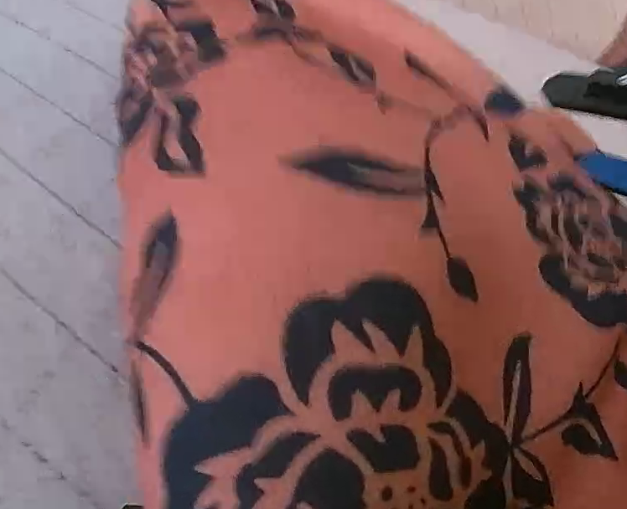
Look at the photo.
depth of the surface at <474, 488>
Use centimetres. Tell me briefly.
Maybe 9.1 centimeters.

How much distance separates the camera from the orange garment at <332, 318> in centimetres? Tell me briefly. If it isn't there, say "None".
The orange garment at <332, 318> sits about 9.3 centimeters away.

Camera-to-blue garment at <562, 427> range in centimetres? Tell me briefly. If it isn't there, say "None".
None

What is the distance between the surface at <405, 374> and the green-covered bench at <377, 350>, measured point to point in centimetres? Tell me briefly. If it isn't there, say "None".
None

